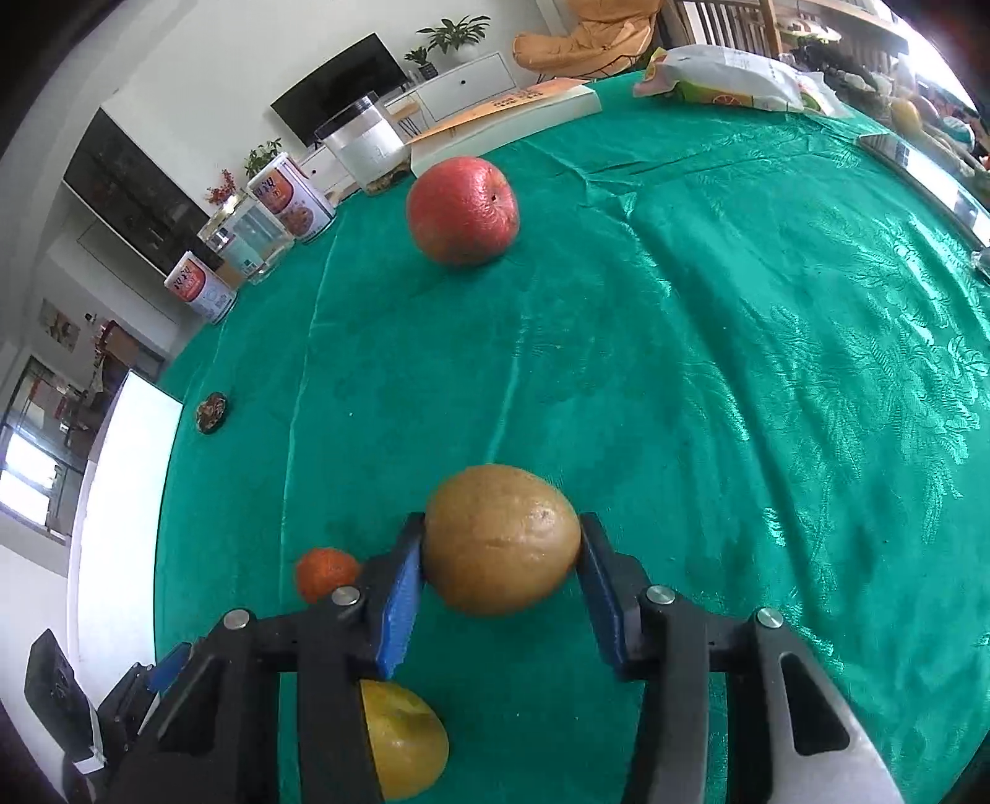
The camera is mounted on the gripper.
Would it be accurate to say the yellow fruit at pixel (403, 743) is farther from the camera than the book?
No
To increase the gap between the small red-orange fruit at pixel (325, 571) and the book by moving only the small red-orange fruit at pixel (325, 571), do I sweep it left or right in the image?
Left
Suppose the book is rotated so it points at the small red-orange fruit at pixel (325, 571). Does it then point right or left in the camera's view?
Left
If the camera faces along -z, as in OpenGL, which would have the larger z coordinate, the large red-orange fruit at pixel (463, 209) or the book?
The large red-orange fruit
